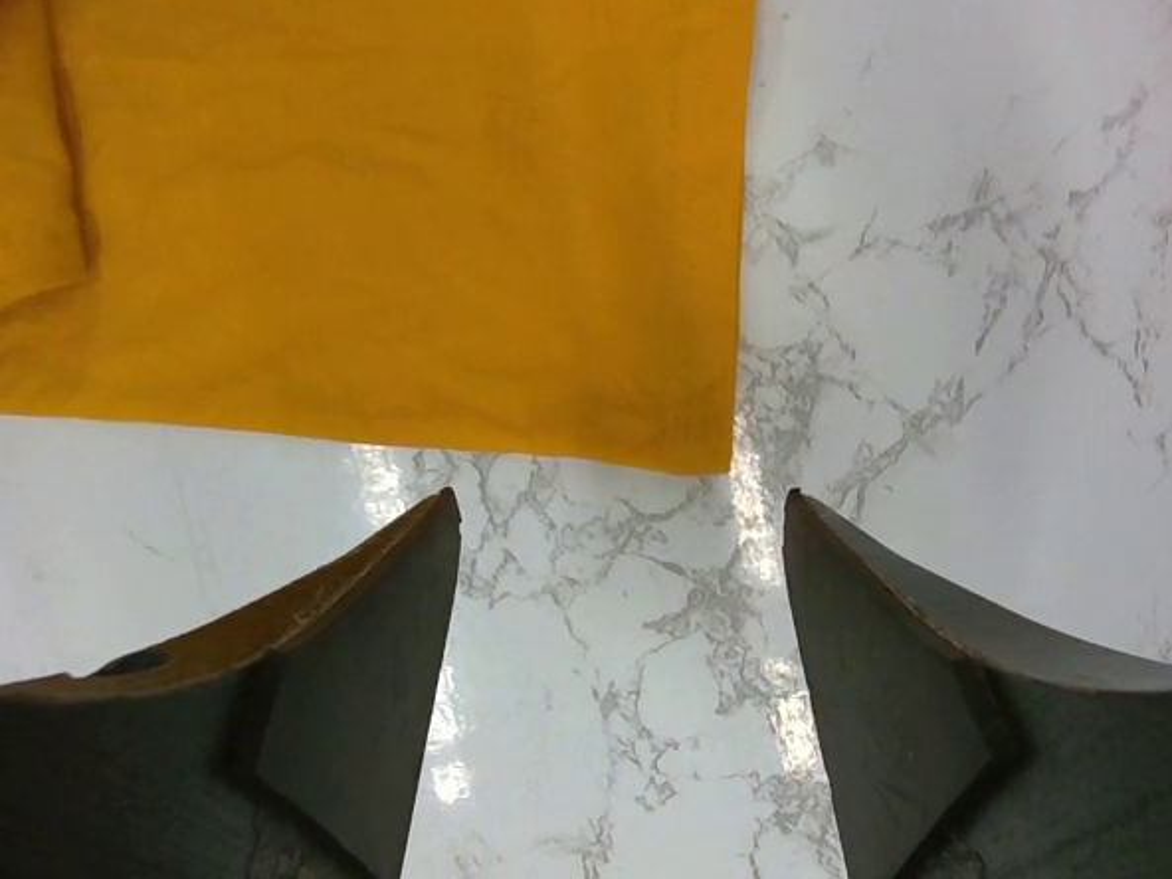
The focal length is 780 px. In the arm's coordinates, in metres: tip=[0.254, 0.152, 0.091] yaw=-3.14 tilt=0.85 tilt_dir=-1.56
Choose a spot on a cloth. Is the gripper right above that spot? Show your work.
Cloth: pixel (377, 185)
Spot straight below the gripper: (626, 471)
Error right in the picture ≈ -0.072 m
Error up in the picture ≈ 0.084 m
Picture right, in the arm's axes = (cos(yaw), sin(yaw)) = (cos(-3.14), sin(-3.14)) = (-1.000, -0.002)
Picture up, in the arm's axes = (-sin(yaw), cos(yaw)) = (0.002, -1.000)
Move = error right × picture right + error up × picture up = -0.072 × (-1.000, -0.002) + 0.084 × (0.002, -1.000) = (0.072, -0.084) m
Target = tip + move = (0.254, 0.152) + (0.072, -0.084) = (0.326, 0.068) m
Distance to move = √(0.072² + (-0.084)²) = 0.111 m
Lined up (within 0.02 m)? 0.111 ≥ 0.02, so no
